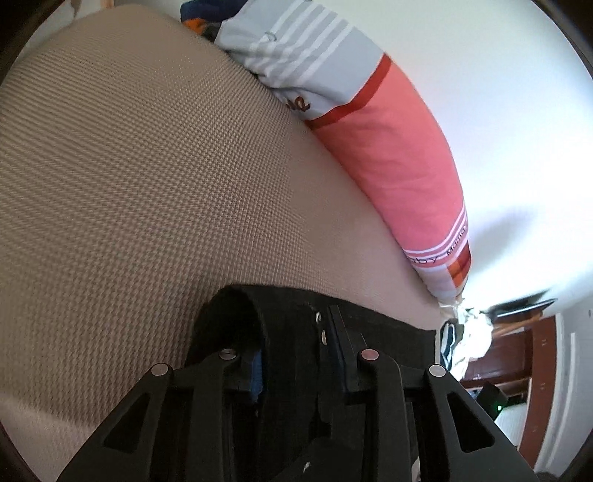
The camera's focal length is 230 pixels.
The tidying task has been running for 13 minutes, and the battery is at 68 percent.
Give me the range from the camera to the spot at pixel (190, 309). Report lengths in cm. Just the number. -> 10.0
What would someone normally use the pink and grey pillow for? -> It is normally used for resting your head on.
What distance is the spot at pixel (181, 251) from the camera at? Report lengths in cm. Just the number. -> 10.2
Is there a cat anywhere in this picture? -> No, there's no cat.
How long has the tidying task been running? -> It has been running for 13 minutes.
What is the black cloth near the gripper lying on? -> On the tan textured surface.
